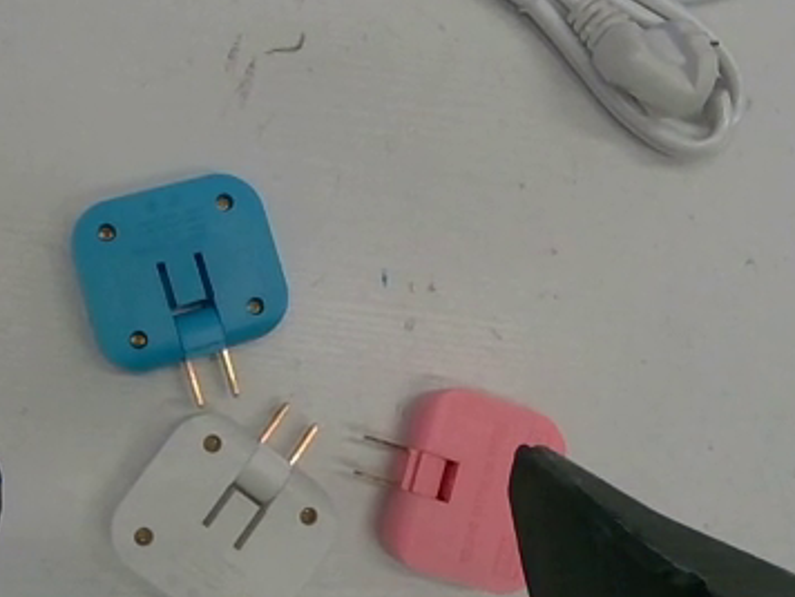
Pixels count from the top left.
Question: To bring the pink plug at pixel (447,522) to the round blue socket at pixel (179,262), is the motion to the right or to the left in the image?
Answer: Left.

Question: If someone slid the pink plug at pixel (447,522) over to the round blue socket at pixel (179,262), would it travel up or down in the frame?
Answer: Up.

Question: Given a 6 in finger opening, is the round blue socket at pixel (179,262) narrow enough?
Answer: Yes.

